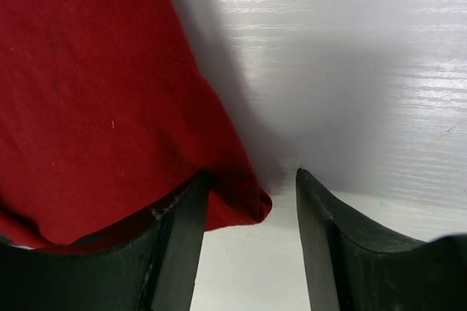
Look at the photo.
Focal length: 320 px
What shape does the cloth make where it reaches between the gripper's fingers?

A pointed corner

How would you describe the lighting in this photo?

Dim, with soft shadows

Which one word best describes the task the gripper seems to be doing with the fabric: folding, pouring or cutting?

Folding

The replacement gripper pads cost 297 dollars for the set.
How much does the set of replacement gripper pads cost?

The set of replacement gripper pads costs 297 dollars.

